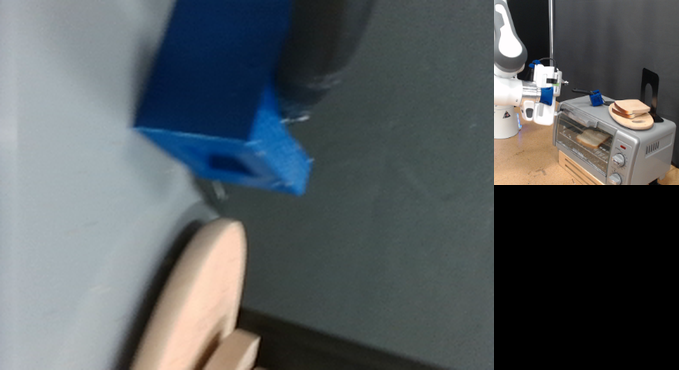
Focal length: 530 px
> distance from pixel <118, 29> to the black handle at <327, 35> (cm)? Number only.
6.0
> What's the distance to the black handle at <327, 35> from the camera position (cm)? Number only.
10.0
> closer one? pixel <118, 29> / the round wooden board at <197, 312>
pixel <118, 29>
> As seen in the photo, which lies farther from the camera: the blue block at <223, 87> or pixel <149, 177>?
pixel <149, 177>
